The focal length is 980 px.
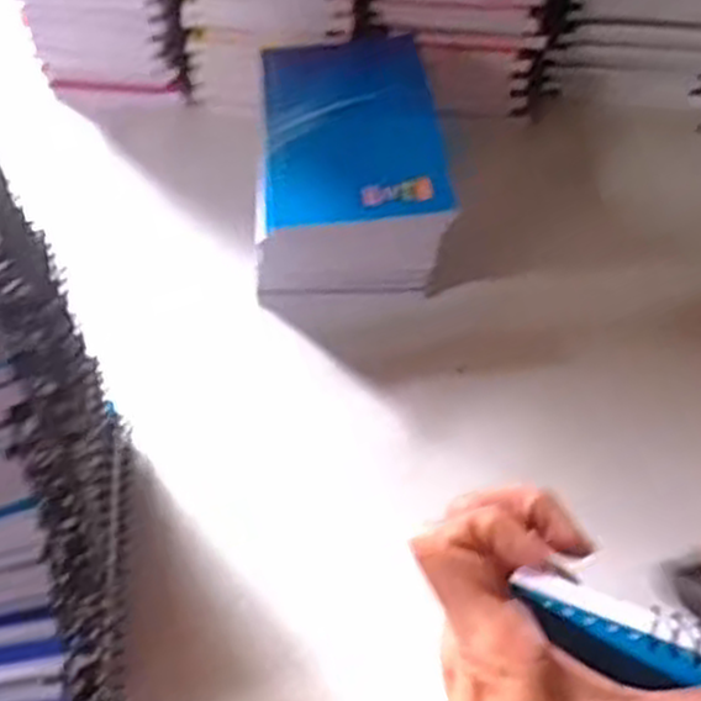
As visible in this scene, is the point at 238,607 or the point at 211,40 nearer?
the point at 238,607

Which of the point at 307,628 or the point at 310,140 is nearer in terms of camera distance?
the point at 307,628

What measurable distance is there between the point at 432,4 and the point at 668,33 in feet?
0.402

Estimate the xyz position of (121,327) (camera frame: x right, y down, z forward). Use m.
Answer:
(-0.108, -0.011, 0.458)

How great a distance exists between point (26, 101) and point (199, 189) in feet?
0.414

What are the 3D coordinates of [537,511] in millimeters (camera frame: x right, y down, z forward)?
(60, 52, 317)

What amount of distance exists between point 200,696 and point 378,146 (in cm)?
24.9

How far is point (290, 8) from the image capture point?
506mm

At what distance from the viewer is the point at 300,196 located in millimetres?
430

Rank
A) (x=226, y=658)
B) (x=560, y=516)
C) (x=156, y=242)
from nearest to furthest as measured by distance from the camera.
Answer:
(x=560, y=516) → (x=226, y=658) → (x=156, y=242)

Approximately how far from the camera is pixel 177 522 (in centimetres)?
39.5

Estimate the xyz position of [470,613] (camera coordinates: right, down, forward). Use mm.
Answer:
(35, 77, 287)

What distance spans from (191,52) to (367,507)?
282 millimetres

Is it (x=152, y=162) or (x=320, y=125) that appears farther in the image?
(x=152, y=162)

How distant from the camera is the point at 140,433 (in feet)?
1.378

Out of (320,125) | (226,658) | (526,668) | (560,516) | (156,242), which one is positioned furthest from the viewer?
(156,242)

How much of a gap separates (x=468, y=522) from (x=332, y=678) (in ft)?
0.324

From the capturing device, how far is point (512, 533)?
29.3 cm

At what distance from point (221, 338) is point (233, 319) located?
0.013 meters

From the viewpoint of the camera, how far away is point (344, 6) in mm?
497

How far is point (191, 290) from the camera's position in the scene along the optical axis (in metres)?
0.476

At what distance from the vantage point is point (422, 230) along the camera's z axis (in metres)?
0.436

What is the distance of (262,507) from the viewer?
0.401m
